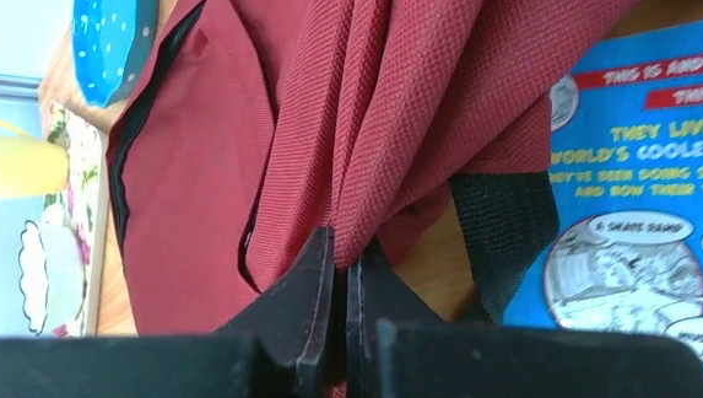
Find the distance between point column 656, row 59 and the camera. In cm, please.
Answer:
About 16.2 cm
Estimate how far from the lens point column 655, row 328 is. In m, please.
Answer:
About 0.163 m
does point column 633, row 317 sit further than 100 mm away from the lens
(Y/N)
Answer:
Y
